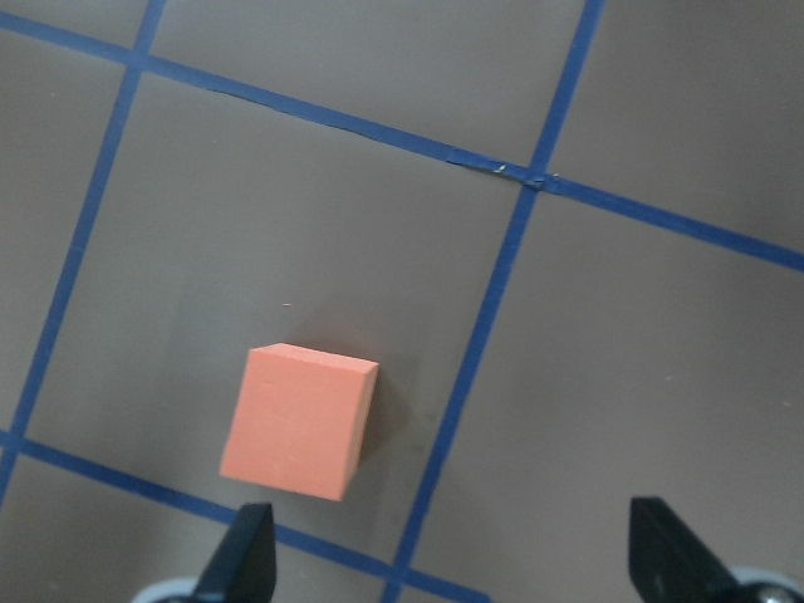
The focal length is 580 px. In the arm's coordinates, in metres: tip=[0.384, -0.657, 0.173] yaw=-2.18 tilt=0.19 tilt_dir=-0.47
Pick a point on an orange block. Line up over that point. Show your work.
Orange block: pixel (305, 398)
Going straight down, the gripper lands at: (438, 431)
Gap right in the image ≈ -0.062 m
Gap up in the image ≈ 0.025 m
Image right, in the arm's axes = (cos(yaw), sin(yaw)) = (cos(-2.18), sin(-2.18)) = (-0.572, -0.820)
Image up, in the arm's axes = (-sin(yaw), cos(yaw)) = (0.820, -0.572)
Move = gap right × image right + gap up × image up = -0.062 × (-0.572, -0.820) + 0.025 × (0.820, -0.572) = (0.056, 0.037) m
Target = tip + move = (0.384, -0.657) + (0.056, 0.037) = (0.440, -0.620) m
Length of the move = √(0.056² + 0.037²) = 0.067 m
Lined up to begin with (within 0.02 m)? 0.067 ≥ 0.02, so no
